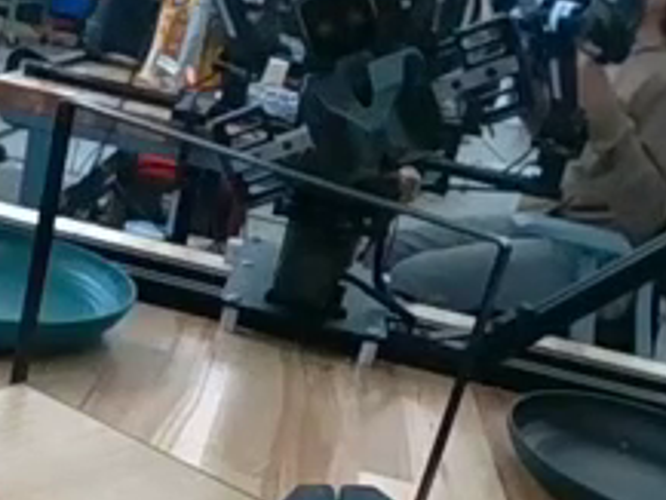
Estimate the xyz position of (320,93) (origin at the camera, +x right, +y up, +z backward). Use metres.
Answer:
(-0.008, 0.088, -0.584)

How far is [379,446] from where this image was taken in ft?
1.985

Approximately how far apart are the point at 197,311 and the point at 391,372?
15.3 cm

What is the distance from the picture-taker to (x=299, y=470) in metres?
0.544

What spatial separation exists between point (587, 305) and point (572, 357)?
0.069 metres

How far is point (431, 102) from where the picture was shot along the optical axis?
0.579m

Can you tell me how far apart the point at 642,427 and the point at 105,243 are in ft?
1.438

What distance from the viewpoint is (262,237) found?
33.11 inches

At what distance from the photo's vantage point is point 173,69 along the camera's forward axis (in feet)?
6.057

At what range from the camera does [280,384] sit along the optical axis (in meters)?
0.660

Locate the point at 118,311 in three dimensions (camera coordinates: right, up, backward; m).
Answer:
(-0.137, -0.039, -0.624)

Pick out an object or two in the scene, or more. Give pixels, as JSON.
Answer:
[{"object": "person", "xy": [661, 75]}]

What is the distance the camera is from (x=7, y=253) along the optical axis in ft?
2.427

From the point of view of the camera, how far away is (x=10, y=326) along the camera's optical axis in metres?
0.580
